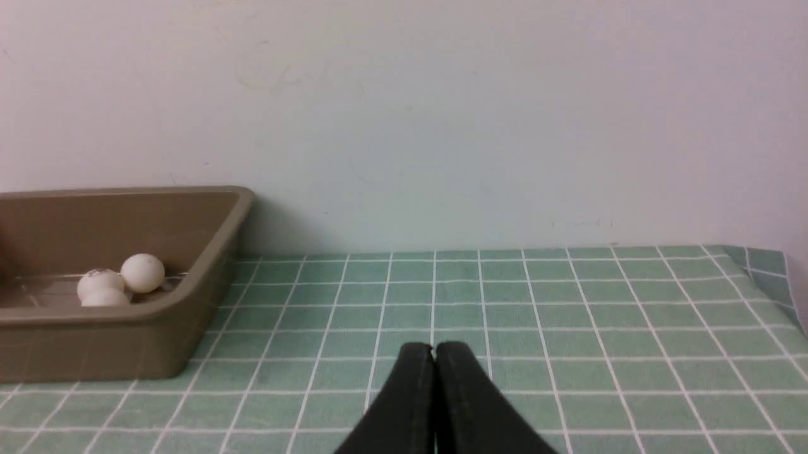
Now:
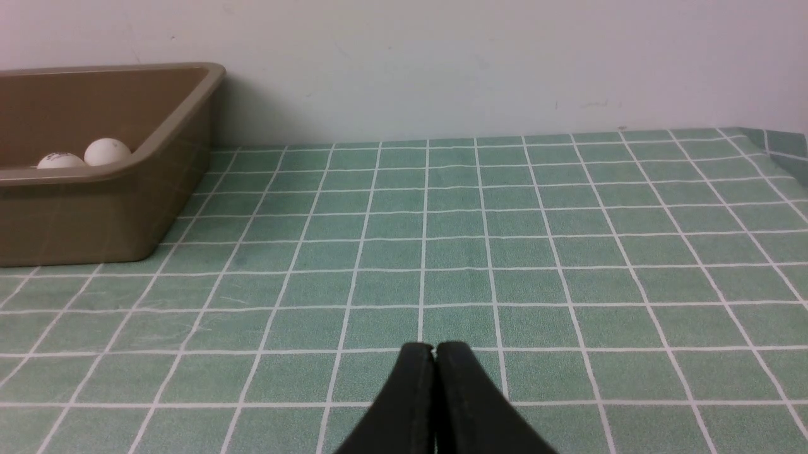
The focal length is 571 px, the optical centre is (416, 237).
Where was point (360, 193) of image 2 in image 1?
[372, 308]
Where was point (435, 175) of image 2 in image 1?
[441, 290]
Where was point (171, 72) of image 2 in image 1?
[204, 194]
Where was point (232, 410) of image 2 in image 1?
out of view
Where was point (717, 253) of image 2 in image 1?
[699, 379]
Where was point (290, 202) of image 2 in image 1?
[308, 316]
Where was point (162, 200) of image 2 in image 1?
[194, 321]
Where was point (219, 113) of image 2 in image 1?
[244, 227]
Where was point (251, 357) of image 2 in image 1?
out of view
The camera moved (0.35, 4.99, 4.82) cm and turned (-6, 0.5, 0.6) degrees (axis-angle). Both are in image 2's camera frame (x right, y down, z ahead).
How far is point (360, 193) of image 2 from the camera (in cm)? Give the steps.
Same point in image 1: (372, 308)
Lens distortion: small
With the camera's turn undone = (372, 308) rotated by (6, -0.5, -0.6) degrees = (368, 248)
Shift in y = 248 − 193 = 55 px
Pixels from centre = 248 − 237 = 11 px
Depth = (focal length × move down − pixels from centre × move ahead) / shift = (571 × 4.99 − 11 × 4.82) / 55 = (2849.29 − 53.02) / 55 = 2796.27 / 55 = 50.8 cm
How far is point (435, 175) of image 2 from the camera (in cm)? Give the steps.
Same point in image 1: (441, 290)
Lens distortion: small
With the camera's turn undone = (441, 290) rotated by (6, -0.5, -0.6) degrees = (436, 230)
Shift in y = 230 − 175 = 55 px
Pixels from centre = 230 − 237 = -7 px
Depth = (focal length × move down − pixels from centre × move ahead) / shift = (571 × 4.99 − (-7) × 4.82) / 55 = (2849.29 − (-33.74)) / 55 = 2883.03 / 55 = 52.4 cm
